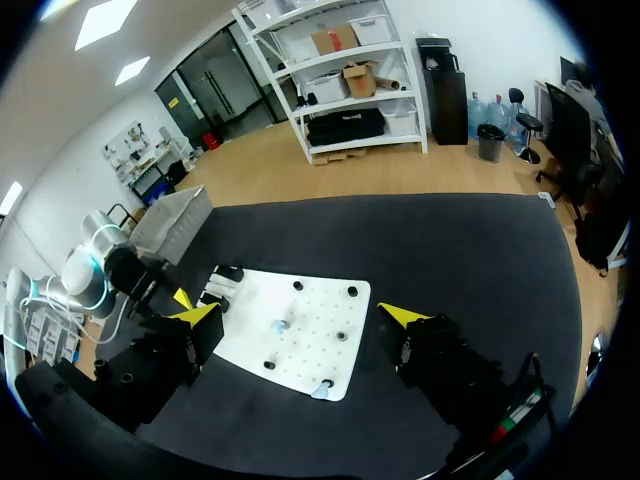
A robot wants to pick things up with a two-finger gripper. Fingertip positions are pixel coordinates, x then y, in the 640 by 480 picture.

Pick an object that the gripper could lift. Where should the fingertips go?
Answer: [[225, 285], [232, 265]]

